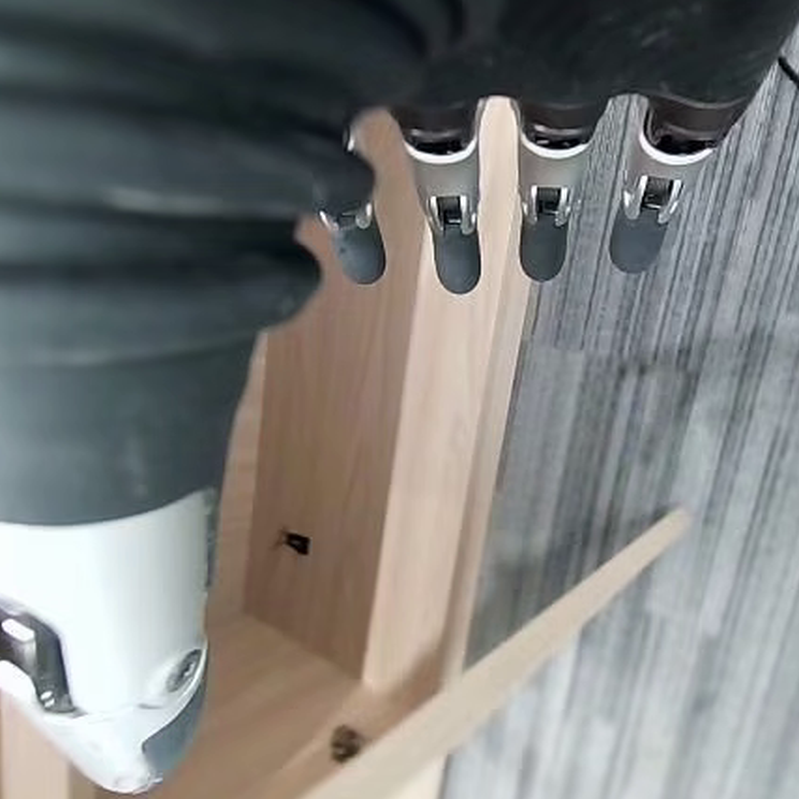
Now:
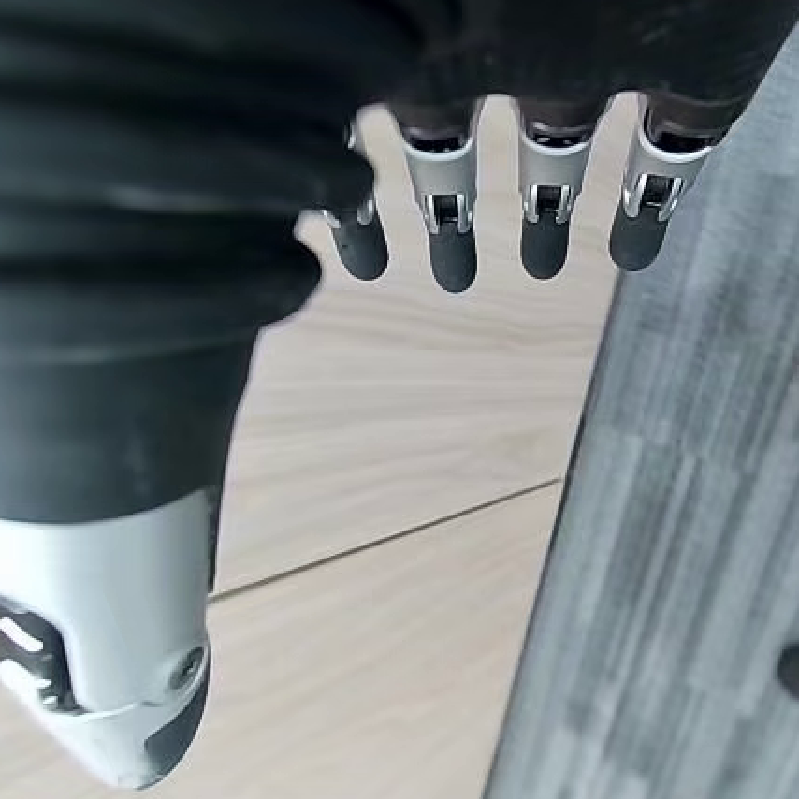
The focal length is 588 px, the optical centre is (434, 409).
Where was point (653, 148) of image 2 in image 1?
on the gripper
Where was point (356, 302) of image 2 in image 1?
hidden
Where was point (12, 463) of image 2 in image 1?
on the gripper
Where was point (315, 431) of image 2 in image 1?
hidden
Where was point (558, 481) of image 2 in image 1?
[498, 403]
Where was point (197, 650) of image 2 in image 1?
on the gripper
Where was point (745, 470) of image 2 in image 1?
[686, 369]
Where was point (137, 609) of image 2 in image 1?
on the gripper
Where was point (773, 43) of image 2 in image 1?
on the gripper
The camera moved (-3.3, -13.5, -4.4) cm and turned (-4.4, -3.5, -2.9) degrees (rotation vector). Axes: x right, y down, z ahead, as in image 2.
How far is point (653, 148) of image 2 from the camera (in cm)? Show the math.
Match in image 1: it moves with the camera, so can't triangulate
Depth by eye ~ 12.7 cm
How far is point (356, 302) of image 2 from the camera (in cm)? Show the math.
Match in image 1: hidden, so can't triangulate
Depth by eye ~ 36.6 cm
